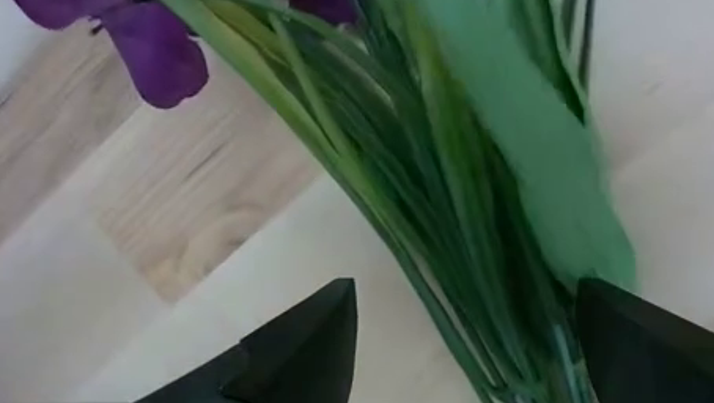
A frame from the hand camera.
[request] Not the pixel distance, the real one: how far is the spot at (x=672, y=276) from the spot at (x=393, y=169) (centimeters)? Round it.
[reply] 7
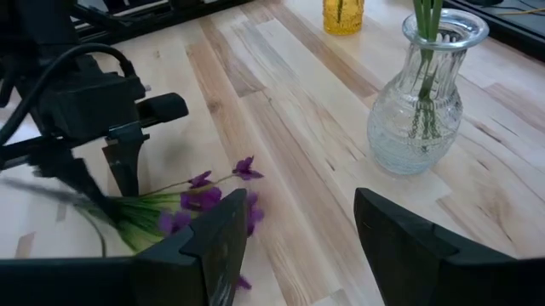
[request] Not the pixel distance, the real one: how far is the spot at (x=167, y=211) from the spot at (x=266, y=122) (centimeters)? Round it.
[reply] 15
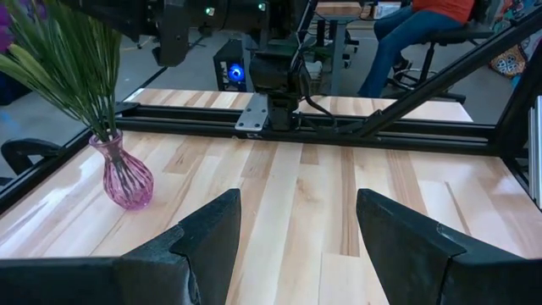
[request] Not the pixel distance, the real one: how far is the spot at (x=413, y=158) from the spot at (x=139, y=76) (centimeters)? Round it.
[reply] 316
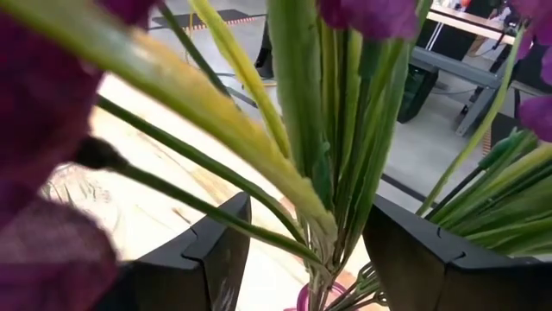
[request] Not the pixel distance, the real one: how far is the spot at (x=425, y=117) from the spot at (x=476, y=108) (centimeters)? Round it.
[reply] 42
